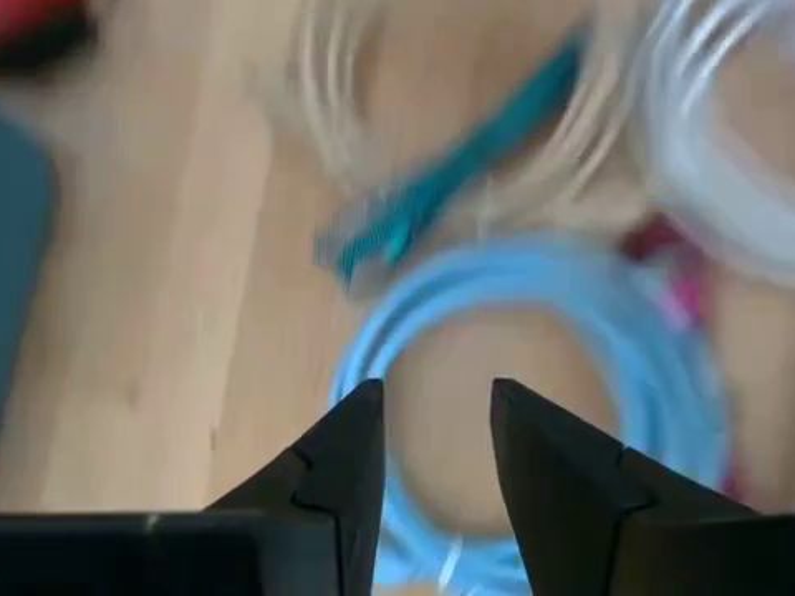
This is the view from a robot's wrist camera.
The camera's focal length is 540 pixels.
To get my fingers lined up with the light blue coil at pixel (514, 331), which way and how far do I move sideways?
Right: 0.045 m
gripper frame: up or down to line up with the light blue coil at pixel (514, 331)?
Down
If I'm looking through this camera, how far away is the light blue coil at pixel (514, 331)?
0.231 m
